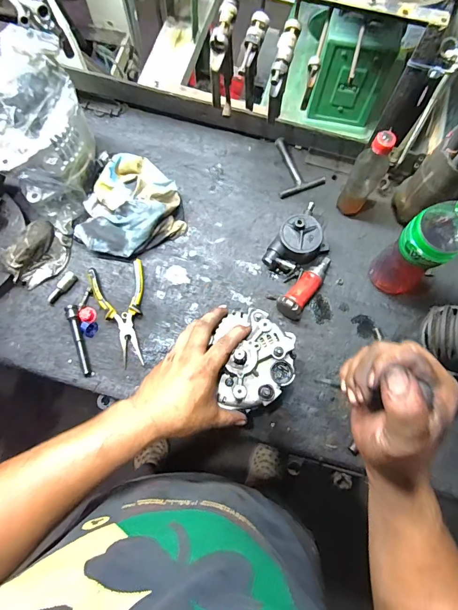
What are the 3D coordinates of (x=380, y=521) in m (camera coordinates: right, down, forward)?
(0.139, 0.198, 0.345)

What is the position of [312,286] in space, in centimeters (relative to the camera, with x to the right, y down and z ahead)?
(15.1, -3.2, 67.9)

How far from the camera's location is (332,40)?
0.689 metres

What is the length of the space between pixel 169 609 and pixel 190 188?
68.8 cm

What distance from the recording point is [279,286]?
0.715 meters

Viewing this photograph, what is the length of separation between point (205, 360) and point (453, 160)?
1.576ft

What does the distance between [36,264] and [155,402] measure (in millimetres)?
426

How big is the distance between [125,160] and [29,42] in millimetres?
225

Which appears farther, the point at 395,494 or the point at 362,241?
the point at 362,241

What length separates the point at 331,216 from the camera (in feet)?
2.451

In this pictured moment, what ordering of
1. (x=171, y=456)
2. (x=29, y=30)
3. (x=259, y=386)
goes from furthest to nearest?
(x=171, y=456), (x=29, y=30), (x=259, y=386)

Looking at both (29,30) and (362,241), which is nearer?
(29,30)

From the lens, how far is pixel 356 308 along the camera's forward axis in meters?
0.699

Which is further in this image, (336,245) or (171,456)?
(171,456)

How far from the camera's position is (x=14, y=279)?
679 mm

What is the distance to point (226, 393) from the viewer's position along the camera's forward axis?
1.624 feet

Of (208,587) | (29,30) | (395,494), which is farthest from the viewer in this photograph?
(29,30)

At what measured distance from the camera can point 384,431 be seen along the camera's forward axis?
286 millimetres

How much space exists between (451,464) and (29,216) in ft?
2.906

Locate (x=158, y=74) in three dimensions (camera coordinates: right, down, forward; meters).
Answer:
(-0.177, -0.579, 0.945)

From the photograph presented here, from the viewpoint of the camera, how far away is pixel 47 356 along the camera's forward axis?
0.677 metres

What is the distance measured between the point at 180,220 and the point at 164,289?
0.141 meters

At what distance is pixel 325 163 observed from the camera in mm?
773
